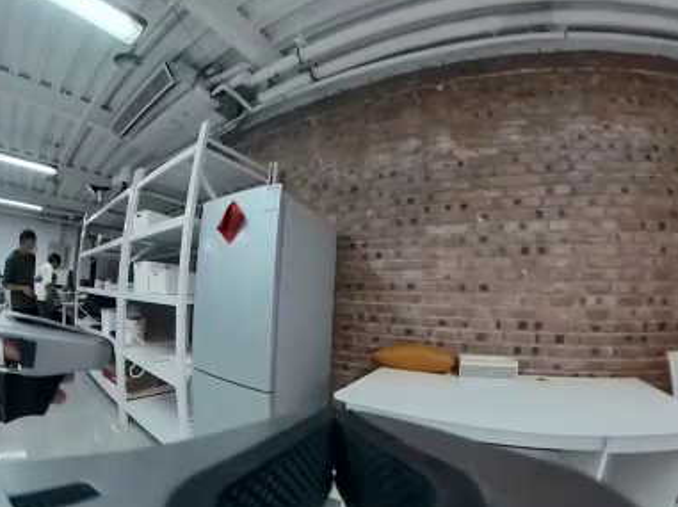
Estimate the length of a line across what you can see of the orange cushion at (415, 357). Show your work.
Real size: about 36.8 cm
Endpoints: (374, 352), (454, 362)
Size in the image = sqrt((454 - 374)^2 + (362 - 352)^2) = 81 px
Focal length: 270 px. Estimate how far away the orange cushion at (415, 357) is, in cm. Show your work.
Depth = focal length * real size / size in the image = 270 * 36.8 / 81 = 122.7 cm
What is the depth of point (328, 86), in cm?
172.8
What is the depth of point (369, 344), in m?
1.459
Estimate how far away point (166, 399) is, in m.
1.827
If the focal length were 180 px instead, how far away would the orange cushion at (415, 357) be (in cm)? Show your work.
Depth = focal length * real size / size in the image = 180 * 36.8 / 81 = 81.8 cm
